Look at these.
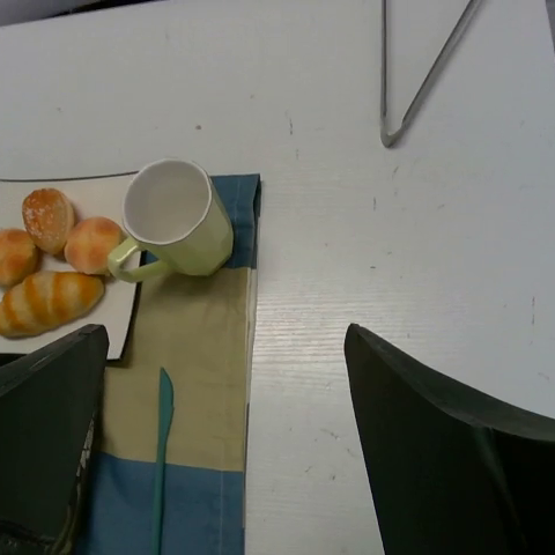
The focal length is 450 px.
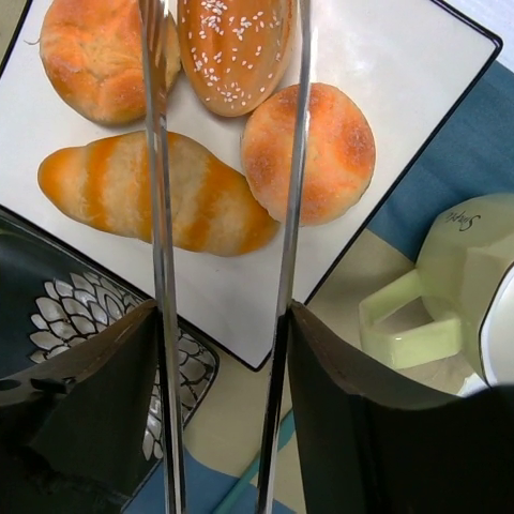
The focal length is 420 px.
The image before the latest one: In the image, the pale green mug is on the left.
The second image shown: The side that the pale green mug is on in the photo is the right.
